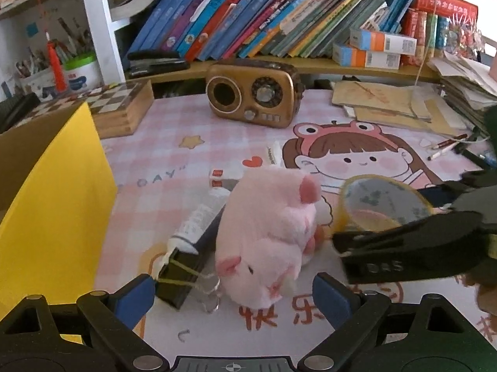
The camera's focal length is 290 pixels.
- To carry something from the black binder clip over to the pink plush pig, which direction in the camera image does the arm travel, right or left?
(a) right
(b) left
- a
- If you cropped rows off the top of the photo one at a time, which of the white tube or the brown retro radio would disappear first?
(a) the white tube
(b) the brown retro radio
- b
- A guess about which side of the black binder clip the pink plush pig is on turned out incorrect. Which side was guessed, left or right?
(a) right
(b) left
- b
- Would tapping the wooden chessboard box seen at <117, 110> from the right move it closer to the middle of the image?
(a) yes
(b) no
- b
